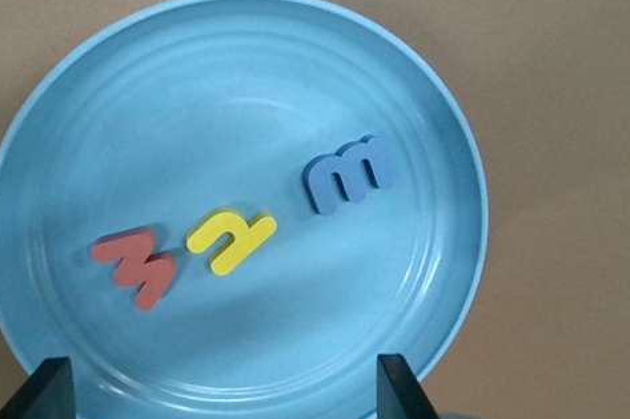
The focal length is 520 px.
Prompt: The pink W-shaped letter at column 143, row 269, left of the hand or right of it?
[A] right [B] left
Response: B

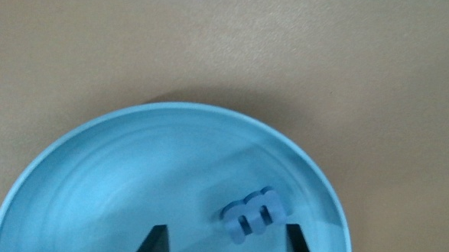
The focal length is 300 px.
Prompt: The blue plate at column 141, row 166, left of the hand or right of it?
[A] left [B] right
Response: A

